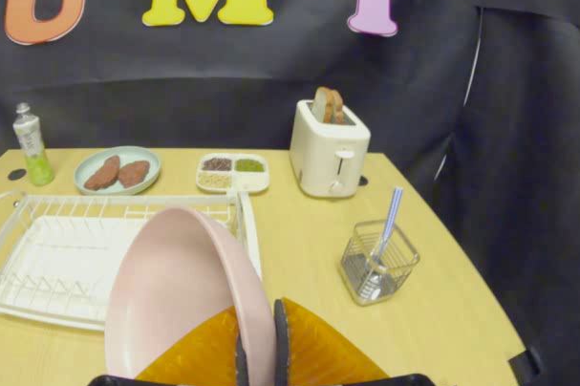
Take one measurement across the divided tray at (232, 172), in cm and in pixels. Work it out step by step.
Real span ~ 16.0 cm
Opposite edges: (196, 173), (268, 173)
Span in pixels = 268 - 196 = 72 px
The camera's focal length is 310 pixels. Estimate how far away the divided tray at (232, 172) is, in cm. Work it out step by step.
Depth = focal length * real span / span in pixels = 310 * 16.0 / 72 = 68.9 cm
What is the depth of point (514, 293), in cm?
60.0
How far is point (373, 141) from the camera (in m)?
0.953
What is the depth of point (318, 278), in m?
0.443
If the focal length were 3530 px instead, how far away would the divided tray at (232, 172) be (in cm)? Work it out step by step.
Depth = focal length * real span / span in pixels = 3530 * 16.0 / 72 = 784.4 cm
